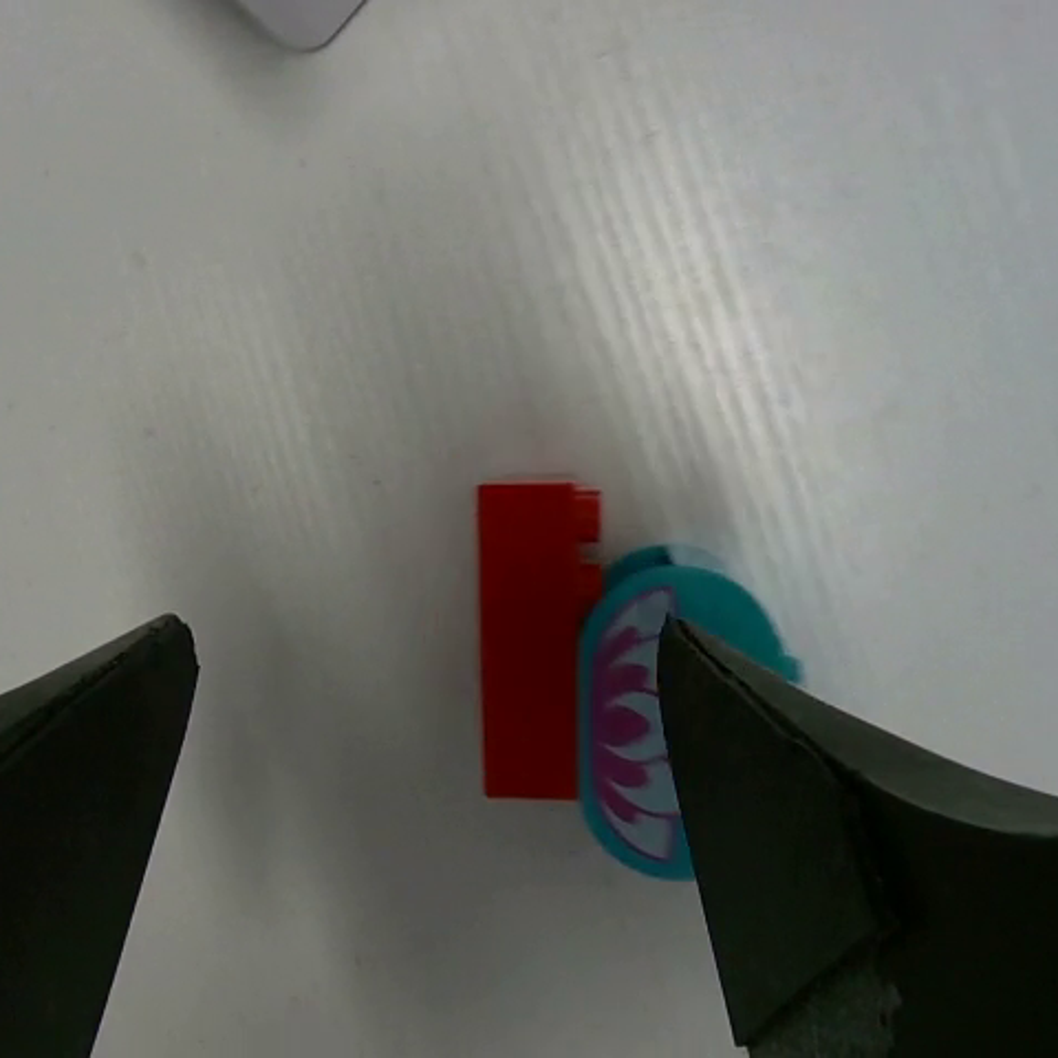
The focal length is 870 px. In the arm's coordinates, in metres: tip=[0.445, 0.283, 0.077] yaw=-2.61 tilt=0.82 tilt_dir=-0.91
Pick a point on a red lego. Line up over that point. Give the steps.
Red lego: pixel (541, 589)
Where the gripper would land: (465, 595)
Gap right in the picture: about 0.019 m
Gap up in the picture: about 0.006 m
Picture right, in the arm's axes = (cos(yaw), sin(yaw)) = (cos(-2.61), sin(-2.61)) = (-0.862, -0.507)
Picture up, in the arm's axes = (-sin(yaw), cos(yaw)) = (0.507, -0.862)
Move = gap right * picture right + gap up * picture up = 0.019 * (-0.862, -0.507) + 0.006 * (0.507, -0.862) = (-0.013, -0.015) m
New position = tip + move = (0.445, 0.283) + (-0.013, -0.015) = (0.432, 0.268) m
Length of the move = sqrt((-0.013)^2 + (-0.015)^2) = 0.01985 m
Lined up to begin with (within 0.02 m)? 0.01985 < 0.02, so yes
